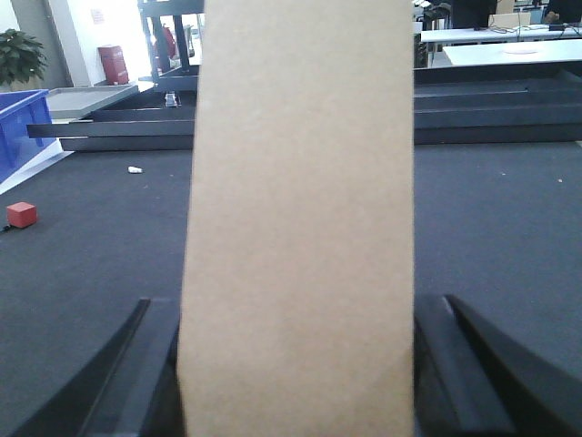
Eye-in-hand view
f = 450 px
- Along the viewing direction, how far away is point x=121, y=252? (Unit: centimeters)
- Depth: 73.7 centimetres.
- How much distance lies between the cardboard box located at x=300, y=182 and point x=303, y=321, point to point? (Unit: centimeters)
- Around 2.8 centimetres, point to point.
